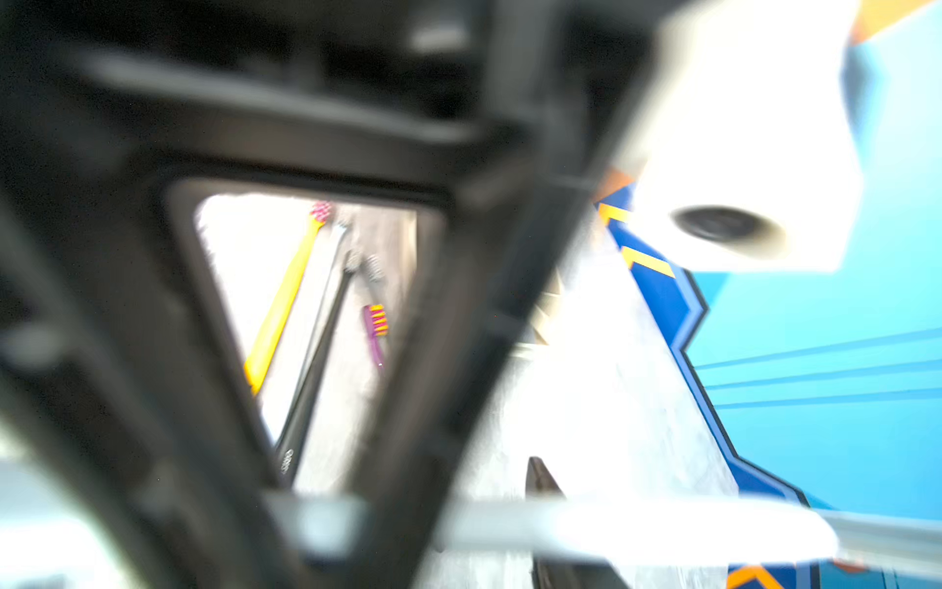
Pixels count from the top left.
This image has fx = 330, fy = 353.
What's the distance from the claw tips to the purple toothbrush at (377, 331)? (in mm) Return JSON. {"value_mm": 184}
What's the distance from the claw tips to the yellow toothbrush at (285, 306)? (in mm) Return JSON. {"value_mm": 195}
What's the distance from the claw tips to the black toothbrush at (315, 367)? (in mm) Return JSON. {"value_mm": 174}
